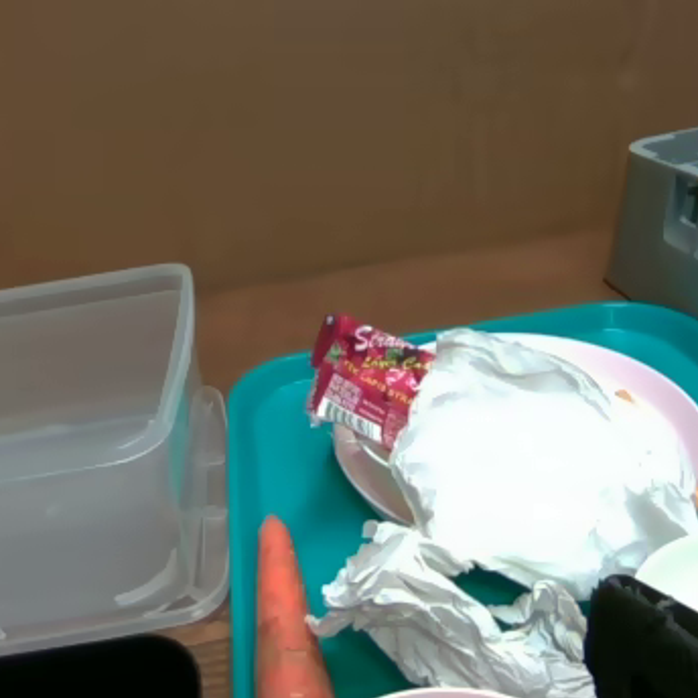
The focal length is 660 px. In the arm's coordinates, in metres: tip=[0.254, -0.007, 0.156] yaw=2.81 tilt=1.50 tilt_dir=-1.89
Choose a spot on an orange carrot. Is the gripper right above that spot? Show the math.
Orange carrot: at (295, 688)
Going straight down, the gripper lands: below the image
Offset right in the image ≈ -0.012 m
Offset up in the image ≈ 0.077 m
Image right, in the arm's axes = (cos(yaw), sin(yaw)) = (cos(2.81), sin(2.81)) = (-0.946, 0.326)
Image up, in the arm's axes = (-sin(yaw), cos(yaw)) = (-0.326, -0.946)
Move = offset right × image right + offset up × image up = -0.012 × (-0.946, 0.326) + 0.077 × (-0.326, -0.946) = (-0.014, -0.077) m
Goal = tip + move = (0.254, -0.007) + (-0.014, -0.077) = (0.240, -0.084) m
Distance to move = √((-0.014)² + (-0.077)²) = 0.078 m
Lined up (within 0.02 m)? 0.078 ≥ 0.02, so no
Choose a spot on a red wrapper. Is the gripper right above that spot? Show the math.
Red wrapper: at (370, 368)
Going straight down, the gripper lands: below the image
Offset right in the image ≈ 0.034 m
Offset up in the image ≈ 0.222 m
Image right, in the arm's axes = (cos(yaw), sin(yaw)) = (cos(2.81), sin(2.81)) = (-0.946, 0.326)
Image up, in the arm's axes = (-sin(yaw), cos(yaw)) = (-0.326, -0.946)
Move = offset right × image right + offset up × image up = 0.034 × (-0.946, 0.326) + 0.222 × (-0.326, -0.946) = (-0.105, -0.199) m
Goal = tip + move = (0.254, -0.007) + (-0.105, -0.199) = (0.149, -0.206) m
Distance to move = √((-0.105)² + (-0.199)²) = 0.225 m
Lined up (within 0.02 m)? 0.225 ≥ 0.02, so no
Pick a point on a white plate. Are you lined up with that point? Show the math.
White plate: at (613, 368)
Going straight down, the gripper lands: below the image
Offset right in the image ≈ 0.177 m
Offset up in the image ≈ 0.265 m
Image right, in the arm's axes = (cos(yaw), sin(yaw)) = (cos(2.81), sin(2.81)) = (-0.946, 0.326)
Image up, in the arm's axes = (-sin(yaw), cos(yaw)) = (-0.326, -0.946)
Move = offset right × image right + offset up × image up = 0.177 × (-0.946, 0.326) + 0.265 × (-0.326, -0.946) = (-0.254, -0.193) m
Goal = tip + move = (0.254, -0.007) + (-0.254, -0.193) = (0.000, -0.200) m
Distance to move = √((-0.254)² + (-0.193)²) = 0.319 m
Lined up (within 0.02 m)? 0.319 ≥ 0.02, so no
